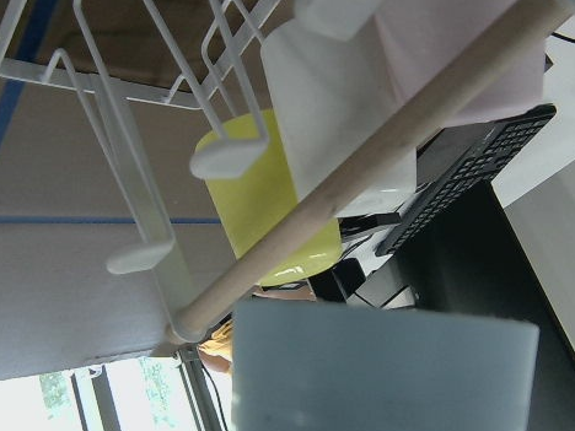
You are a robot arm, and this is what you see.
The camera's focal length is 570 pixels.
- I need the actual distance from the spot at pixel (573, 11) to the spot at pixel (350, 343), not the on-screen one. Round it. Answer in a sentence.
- In the real scene, the spot at pixel (573, 11) and the spot at pixel (350, 343) are separated by 0.12 meters, point to point.
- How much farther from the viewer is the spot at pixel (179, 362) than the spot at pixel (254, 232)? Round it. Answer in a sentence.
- Depth-wise, the spot at pixel (179, 362) exceeds the spot at pixel (254, 232) by 0.61 meters.
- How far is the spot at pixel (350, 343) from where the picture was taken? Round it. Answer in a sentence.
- Relative to the camera, the spot at pixel (350, 343) sits at a depth of 0.09 meters.
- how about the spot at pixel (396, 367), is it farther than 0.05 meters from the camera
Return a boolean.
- true
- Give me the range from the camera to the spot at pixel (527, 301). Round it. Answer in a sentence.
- From where the picture was taken, the spot at pixel (527, 301) is about 0.61 meters away.
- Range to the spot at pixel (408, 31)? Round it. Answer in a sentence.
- The picture puts the spot at pixel (408, 31) at a depth of 0.22 meters.
